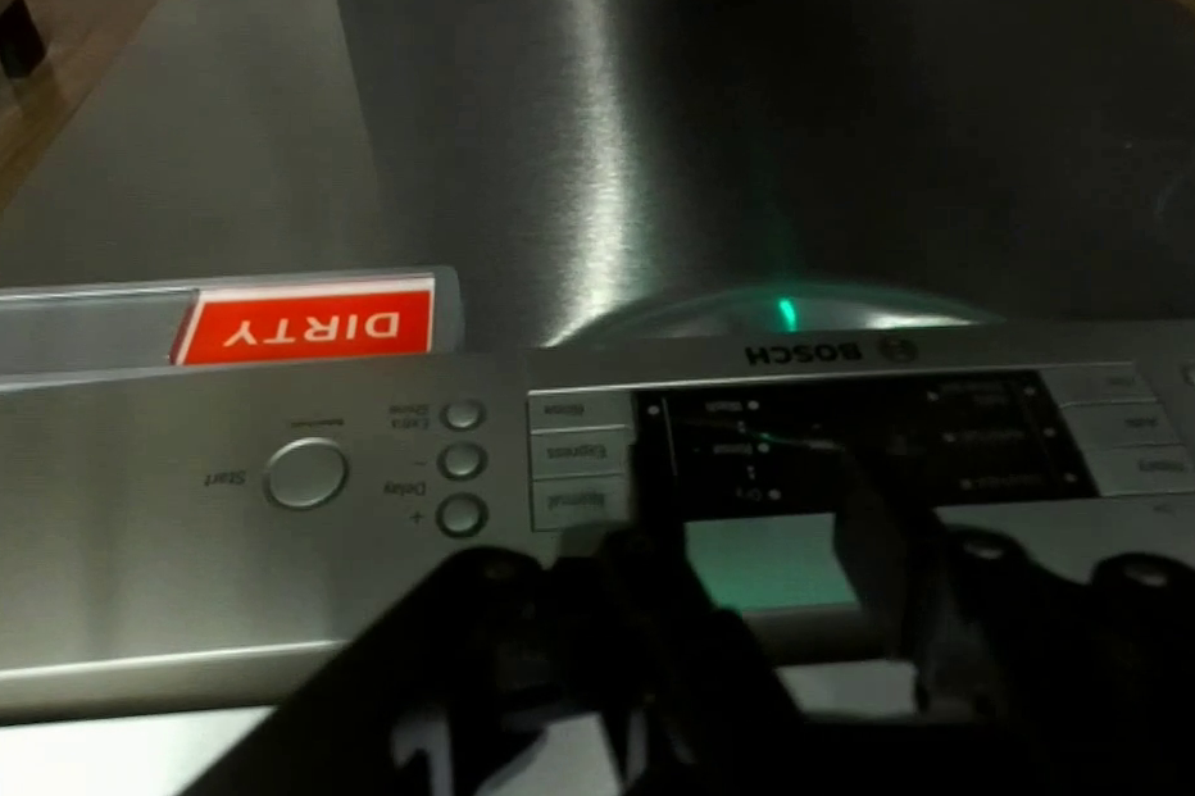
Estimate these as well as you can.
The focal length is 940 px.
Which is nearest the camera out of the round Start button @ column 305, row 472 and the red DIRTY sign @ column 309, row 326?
the round Start button

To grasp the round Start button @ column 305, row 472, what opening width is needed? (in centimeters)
2.1 cm

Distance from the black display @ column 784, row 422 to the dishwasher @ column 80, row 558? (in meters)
0.184 m

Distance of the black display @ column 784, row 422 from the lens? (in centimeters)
25.8 cm

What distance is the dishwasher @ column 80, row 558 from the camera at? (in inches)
9.2 in

